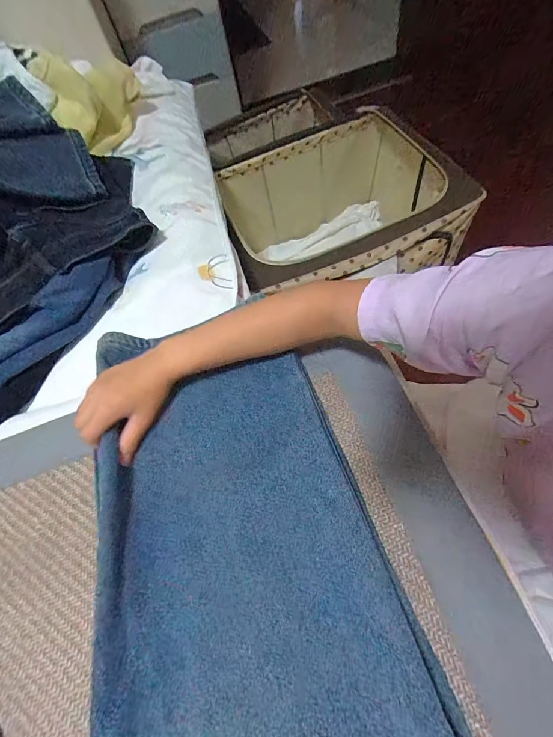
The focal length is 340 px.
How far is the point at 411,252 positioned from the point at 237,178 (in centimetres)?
46.8

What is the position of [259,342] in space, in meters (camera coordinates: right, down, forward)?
(-0.016, -0.025, 0.324)

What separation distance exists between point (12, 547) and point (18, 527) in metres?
0.018

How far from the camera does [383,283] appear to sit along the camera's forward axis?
274 mm

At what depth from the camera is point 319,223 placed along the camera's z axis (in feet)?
3.587

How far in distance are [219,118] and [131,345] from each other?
1.222m

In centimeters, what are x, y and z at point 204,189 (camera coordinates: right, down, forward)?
(-12.8, -32.0, 61.3)

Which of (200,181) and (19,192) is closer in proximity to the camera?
(19,192)

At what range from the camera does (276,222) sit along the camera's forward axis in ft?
3.382

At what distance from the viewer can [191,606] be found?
0.273m

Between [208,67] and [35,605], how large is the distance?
1353 millimetres

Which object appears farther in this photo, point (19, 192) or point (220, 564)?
point (19, 192)

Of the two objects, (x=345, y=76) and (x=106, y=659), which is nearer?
(x=106, y=659)

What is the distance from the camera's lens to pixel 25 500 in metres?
0.348

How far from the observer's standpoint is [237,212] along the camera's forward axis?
0.953 metres

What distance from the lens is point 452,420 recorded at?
1.430ft

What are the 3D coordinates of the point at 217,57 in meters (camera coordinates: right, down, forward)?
(-0.178, -0.936, 1.033)

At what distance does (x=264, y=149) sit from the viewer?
83.1 cm

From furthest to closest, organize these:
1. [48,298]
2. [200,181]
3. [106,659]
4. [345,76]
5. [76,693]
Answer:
[345,76]
[200,181]
[48,298]
[76,693]
[106,659]

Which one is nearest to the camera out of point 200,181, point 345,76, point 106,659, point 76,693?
point 106,659

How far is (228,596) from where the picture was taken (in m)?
0.273

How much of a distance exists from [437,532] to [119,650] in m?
0.258

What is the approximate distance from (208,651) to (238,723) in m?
0.046
